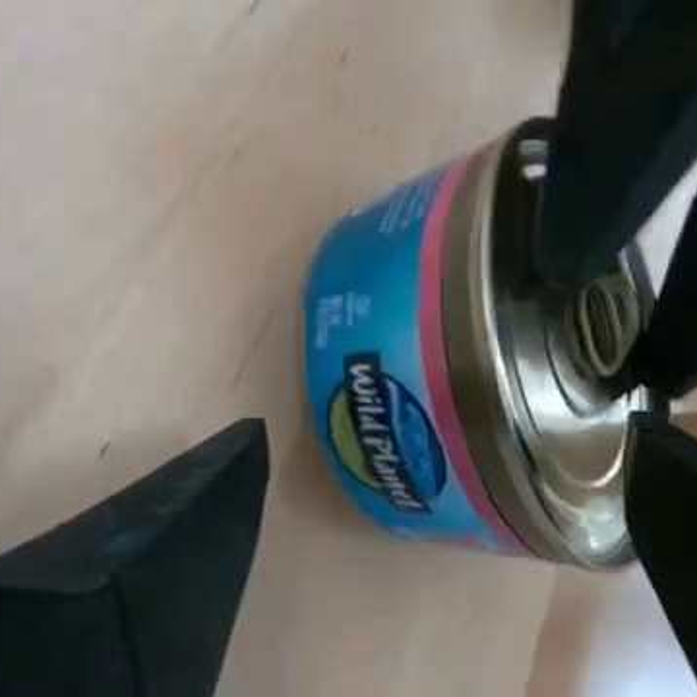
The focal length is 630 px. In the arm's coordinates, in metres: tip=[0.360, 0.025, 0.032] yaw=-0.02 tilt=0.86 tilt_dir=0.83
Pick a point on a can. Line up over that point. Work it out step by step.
Can: pixel (471, 423)
Going straight down, the gripper lands at: (377, 457)
Offset right in the image ≈ 0.005 m
Offset up in the image ≈ 0.005 m
Image right, in the arm's axes = (cos(yaw), sin(yaw)) = (cos(-0.02), sin(-0.02)) = (1.000, -0.020)
Image up, in the arm's axes = (-sin(yaw), cos(yaw)) = (0.020, 1.000)
Move = offset right × image right + offset up × image up = 0.005 × (1.000, -0.020) + 0.005 × (0.020, 1.000) = (0.005, 0.005) m
New position = tip + move = (0.360, 0.025) + (0.005, 0.005) = (0.365, 0.030) m
Length of the move = √(0.005² + 0.005²) = 0.007 m
Lined up before moving (within 0.02 m)? 0.007 < 0.02, so yes
